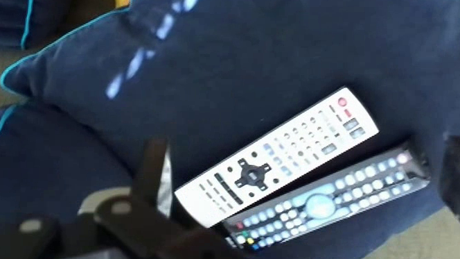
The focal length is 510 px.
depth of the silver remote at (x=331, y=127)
43 cm
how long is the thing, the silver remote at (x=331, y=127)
19 cm
